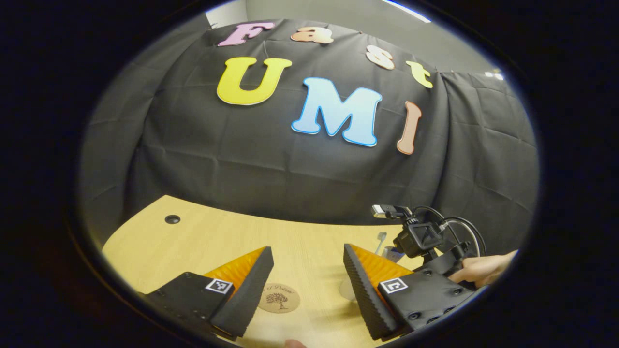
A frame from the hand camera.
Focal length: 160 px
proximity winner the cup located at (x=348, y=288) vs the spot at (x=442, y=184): cup located at (x=348, y=288)
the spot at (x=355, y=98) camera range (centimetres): 67.4
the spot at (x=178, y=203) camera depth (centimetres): 47.2
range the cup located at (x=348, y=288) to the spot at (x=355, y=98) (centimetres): 86.8
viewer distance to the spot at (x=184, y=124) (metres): 0.542
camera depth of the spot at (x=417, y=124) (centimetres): 73.4
